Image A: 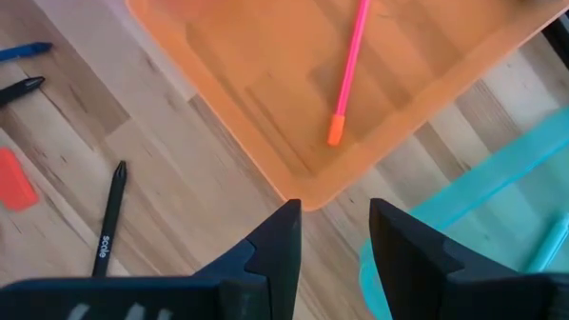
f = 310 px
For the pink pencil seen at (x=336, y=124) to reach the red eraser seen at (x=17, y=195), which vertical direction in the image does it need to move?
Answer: down
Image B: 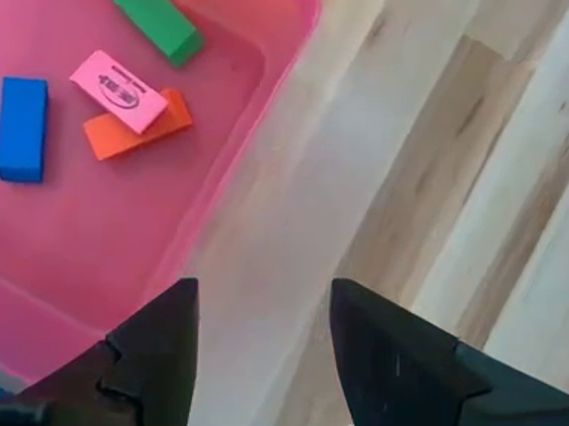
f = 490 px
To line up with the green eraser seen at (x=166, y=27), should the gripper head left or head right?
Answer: left
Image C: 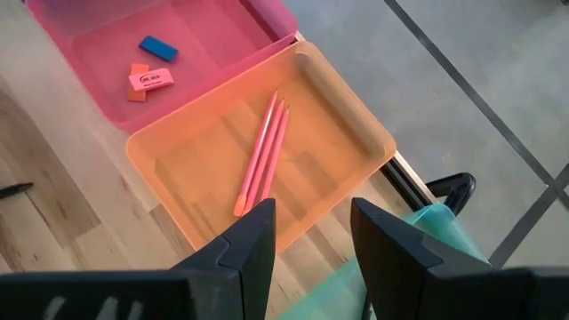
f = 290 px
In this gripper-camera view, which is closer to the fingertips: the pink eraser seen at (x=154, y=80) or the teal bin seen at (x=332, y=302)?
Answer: the teal bin
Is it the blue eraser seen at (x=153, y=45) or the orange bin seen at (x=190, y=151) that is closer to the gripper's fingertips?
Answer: the orange bin
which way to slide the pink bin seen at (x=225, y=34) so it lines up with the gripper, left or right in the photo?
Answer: right
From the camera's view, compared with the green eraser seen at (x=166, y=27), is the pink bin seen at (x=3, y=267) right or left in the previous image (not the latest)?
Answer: left
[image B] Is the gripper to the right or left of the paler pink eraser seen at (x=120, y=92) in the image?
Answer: right
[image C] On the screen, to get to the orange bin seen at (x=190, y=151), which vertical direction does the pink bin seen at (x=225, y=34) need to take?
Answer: down
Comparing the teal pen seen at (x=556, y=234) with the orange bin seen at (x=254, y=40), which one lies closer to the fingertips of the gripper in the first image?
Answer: the orange bin
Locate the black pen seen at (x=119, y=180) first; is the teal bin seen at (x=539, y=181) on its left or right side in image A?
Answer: right
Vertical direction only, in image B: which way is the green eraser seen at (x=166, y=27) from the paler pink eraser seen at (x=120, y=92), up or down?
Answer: up
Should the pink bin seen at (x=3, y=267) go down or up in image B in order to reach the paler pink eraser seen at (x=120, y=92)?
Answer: up
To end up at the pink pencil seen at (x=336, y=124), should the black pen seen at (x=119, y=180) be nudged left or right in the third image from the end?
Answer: right
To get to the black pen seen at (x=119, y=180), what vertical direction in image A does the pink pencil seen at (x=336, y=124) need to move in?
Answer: down
